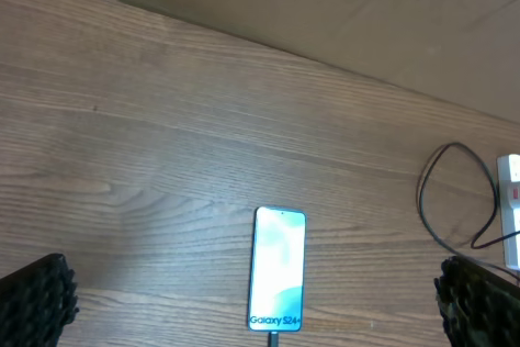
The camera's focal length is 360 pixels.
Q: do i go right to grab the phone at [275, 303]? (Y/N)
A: Y
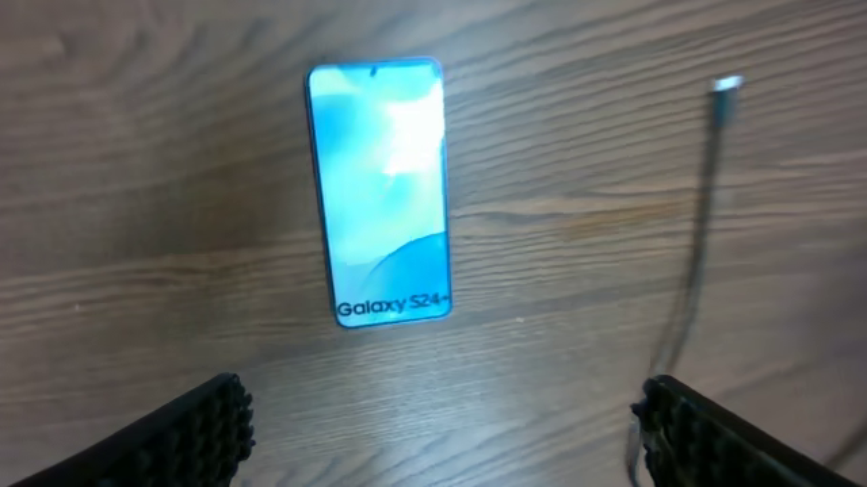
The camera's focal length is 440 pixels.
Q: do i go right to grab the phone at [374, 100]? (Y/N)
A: N
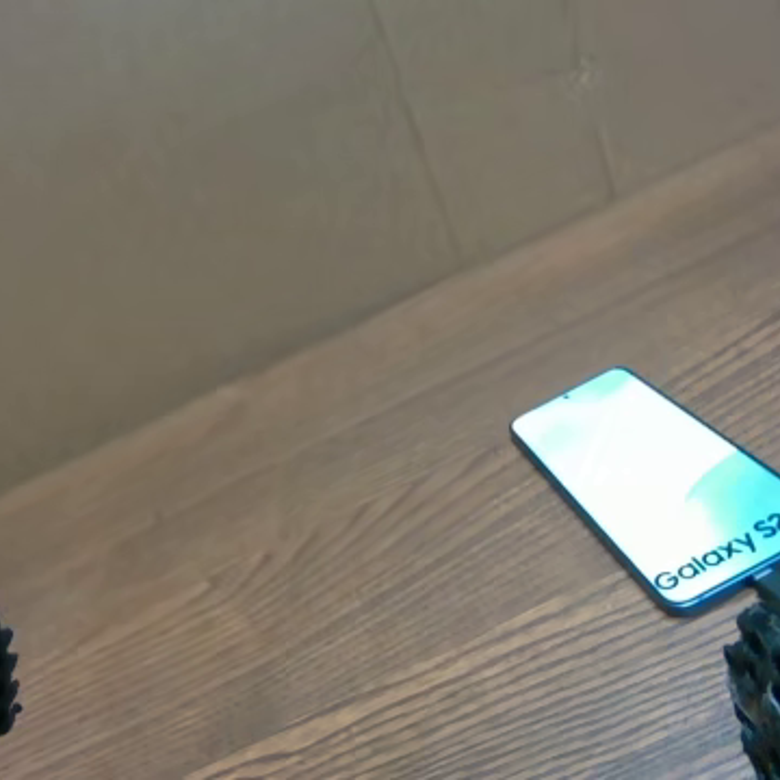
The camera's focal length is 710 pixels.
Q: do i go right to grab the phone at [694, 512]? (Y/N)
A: Y
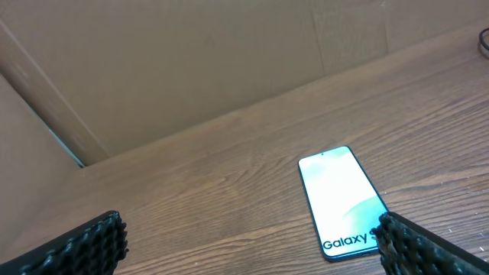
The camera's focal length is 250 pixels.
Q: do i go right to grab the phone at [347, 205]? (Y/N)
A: Y
